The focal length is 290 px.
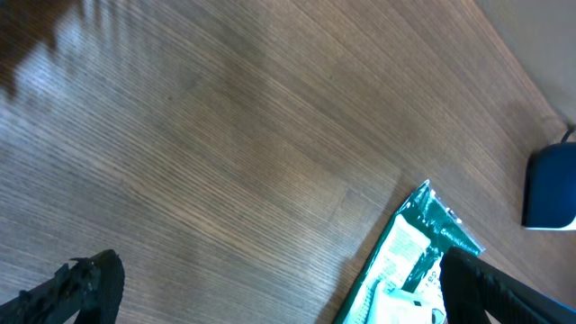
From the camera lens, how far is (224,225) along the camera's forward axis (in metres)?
0.23

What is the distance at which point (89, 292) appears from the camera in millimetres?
77

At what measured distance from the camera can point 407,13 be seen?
0.30 m

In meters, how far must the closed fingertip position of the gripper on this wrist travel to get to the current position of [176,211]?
0.15

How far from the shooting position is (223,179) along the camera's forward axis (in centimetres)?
23.1

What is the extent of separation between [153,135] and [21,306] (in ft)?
0.53

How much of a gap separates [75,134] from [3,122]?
36 mm

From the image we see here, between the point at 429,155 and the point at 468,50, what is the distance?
5.49 inches

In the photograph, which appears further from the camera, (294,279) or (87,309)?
(294,279)

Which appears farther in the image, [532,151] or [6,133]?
[532,151]

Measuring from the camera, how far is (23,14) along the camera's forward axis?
180 mm

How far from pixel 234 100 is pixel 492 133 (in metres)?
0.33

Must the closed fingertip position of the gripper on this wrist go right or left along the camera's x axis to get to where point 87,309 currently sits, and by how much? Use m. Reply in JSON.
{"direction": "left", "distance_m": 0.054}

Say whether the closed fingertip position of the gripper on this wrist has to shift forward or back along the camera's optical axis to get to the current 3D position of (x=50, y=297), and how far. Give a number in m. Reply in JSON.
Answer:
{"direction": "back", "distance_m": 0.029}

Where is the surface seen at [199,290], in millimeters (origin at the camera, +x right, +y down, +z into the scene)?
(-70, 99, 225)

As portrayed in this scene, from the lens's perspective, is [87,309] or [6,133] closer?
[87,309]

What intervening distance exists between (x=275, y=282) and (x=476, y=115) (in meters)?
0.30

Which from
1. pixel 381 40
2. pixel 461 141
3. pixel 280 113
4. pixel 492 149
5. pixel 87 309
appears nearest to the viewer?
pixel 87 309

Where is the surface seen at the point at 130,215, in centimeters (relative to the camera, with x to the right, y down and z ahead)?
(-11.3, 3.8, 20.5)

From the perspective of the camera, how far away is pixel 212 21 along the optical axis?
22.6 cm

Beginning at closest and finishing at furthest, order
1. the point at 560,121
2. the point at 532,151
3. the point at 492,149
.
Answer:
1. the point at 492,149
2. the point at 532,151
3. the point at 560,121

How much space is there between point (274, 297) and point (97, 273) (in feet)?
0.64

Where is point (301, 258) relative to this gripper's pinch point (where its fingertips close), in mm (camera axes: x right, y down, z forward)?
(12, 52, 165)

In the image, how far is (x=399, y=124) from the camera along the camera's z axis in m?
0.30

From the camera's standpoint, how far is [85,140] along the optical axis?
19.4cm

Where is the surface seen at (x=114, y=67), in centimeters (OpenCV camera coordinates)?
(-12.0, -6.6, 19.9)

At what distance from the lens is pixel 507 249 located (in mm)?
382
